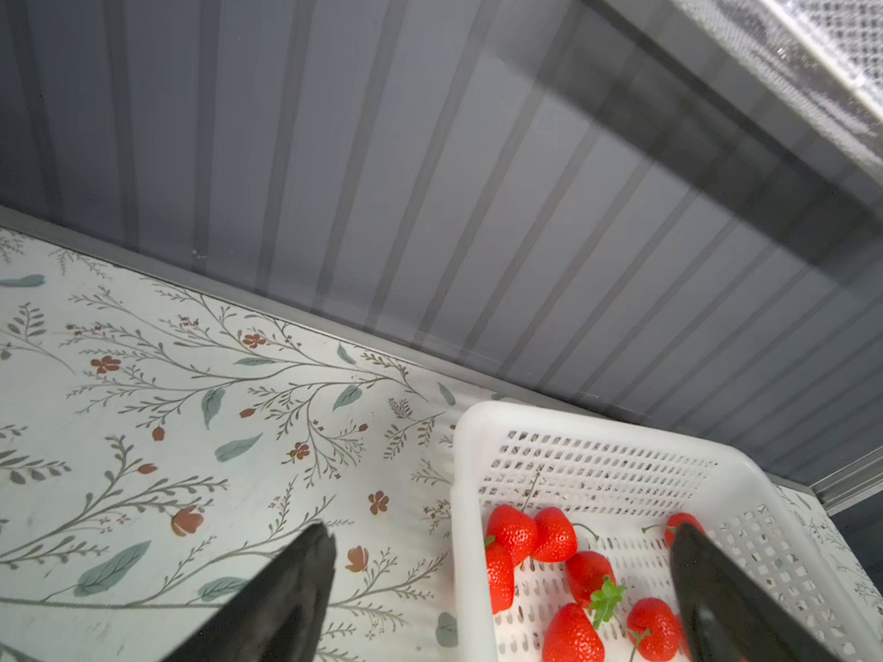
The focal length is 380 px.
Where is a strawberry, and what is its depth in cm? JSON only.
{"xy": [573, 644], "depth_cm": 25.4}
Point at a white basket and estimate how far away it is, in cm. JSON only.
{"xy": [622, 475], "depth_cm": 35.0}
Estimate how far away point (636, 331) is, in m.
0.453
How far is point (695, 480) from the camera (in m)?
0.388
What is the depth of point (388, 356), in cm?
40.4
